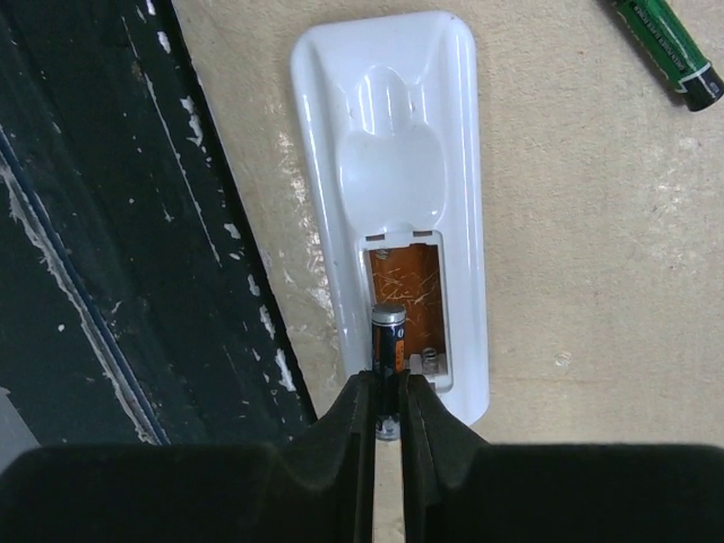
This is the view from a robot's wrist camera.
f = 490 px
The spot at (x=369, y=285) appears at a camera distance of 147 millimetres.
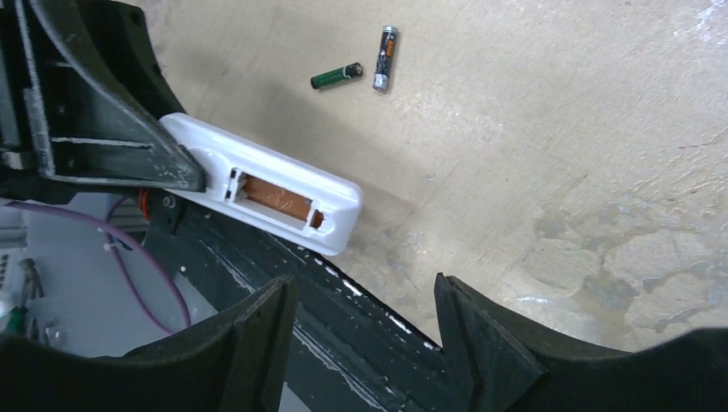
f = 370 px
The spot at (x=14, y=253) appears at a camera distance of 588 millimetres.
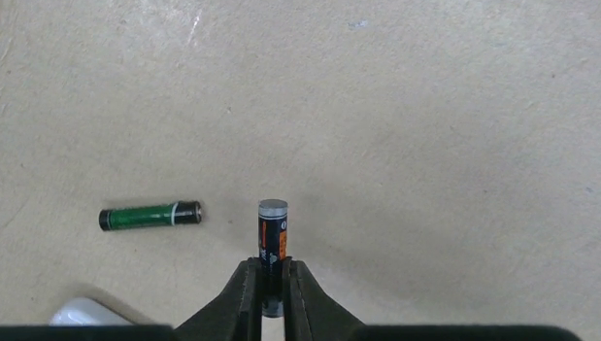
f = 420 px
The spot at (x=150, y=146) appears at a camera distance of 176 millimetres.
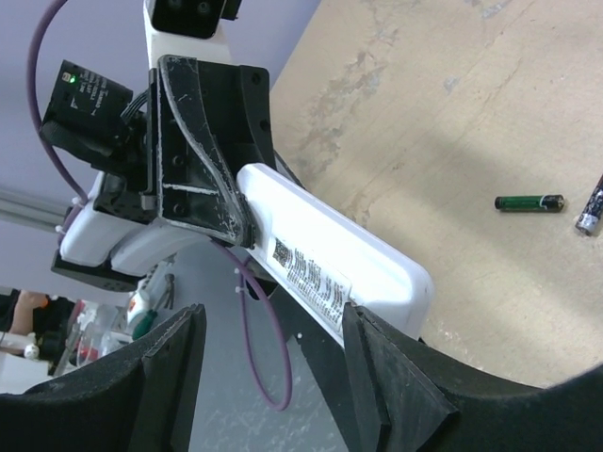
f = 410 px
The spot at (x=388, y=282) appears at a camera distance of 144 millimetres.
